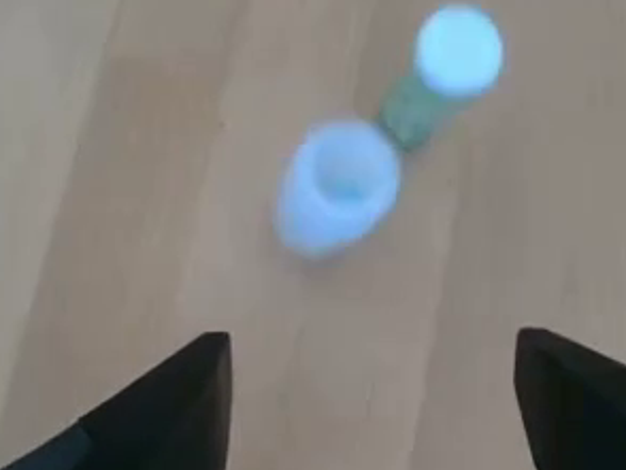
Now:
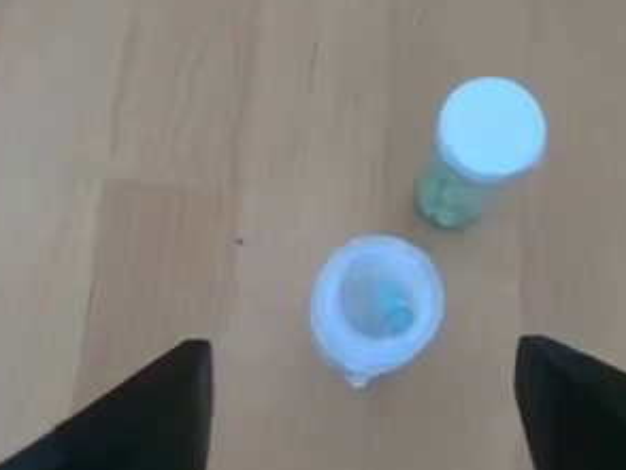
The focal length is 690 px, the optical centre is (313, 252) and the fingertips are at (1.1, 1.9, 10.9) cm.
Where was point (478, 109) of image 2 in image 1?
[449, 32]
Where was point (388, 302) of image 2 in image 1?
[354, 172]
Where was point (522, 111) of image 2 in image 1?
[485, 39]
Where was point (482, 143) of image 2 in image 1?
[448, 60]
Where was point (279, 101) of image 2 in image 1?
[275, 2]
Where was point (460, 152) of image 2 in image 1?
[429, 65]
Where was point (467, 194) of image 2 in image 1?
[424, 112]
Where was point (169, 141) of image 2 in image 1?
[170, 25]
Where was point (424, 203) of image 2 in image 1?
[388, 116]
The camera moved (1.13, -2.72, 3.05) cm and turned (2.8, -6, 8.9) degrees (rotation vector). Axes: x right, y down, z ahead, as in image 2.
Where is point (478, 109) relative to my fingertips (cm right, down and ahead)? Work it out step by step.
In image 1: (449, 32)
Lens distortion: small
Without the rotation = (449, 32) rotated by (-2.8, 6, -8.9) degrees = (489, 40)
Shift in y = 40 - 109 = -69 px
Pixels from centre = 40 - 252 = -212 px
Depth = (focal length × move down - pixels from centre × move ahead) / shift = (690 × (-2.72) - (-212) × 3.05) / (-69) = (-1876.8 - (-646.6)) / (-69) = -1230.2 / (-69) = 17.8 cm
Right of the camera = (x - centre x) × depth / focal length = (478 - 313) × 17.8 / 690 = 4.3 cm
Down from the camera = (y - centre y) × depth / focal length = (109 - 252) × 17.8 / 690 = -3.7 cm
From the fingertips = (right, down, depth) - fingertips = (4.3, -3.7, 17.8) - (1.1, 1.9, 10.9) = (3.2, -5.6, 6.9) cm
Would the fingertips close on that exact spot? no
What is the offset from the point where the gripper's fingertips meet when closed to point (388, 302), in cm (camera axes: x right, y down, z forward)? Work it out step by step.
In image 1: (354, 172)
Lens distortion: small
Without the rotation = (354, 172) rotated by (-2.8, 6, -8.9) degrees = (416, 194)
Shift in y = 194 - 302 = -108 px
Pixels from centre = 194 - 252 = -58 px
Depth = (focal length × move down - pixels from centre × move ahead) / shift = (690 × (-2.72) - (-58) × 3.05) / (-108) = (-1876.8 - (-176.9)) / (-108) = -1699.9 / (-108) = 15.7 cm
Right of the camera = (x - centre x) × depth / focal length = (388 - 313) × 15.7 / 690 = 1.7 cm
Down from the camera = (y - centre y) × depth / focal length = (302 - 252) × 15.7 / 690 = 1.1 cm
From the fingertips = (right, down, depth) - fingertips = (1.7, 1.1, 15.7) - (1.1, 1.9, 10.9) = (0.6, -0.8, 4.8) cm
Would the fingertips close on that exact spot? no
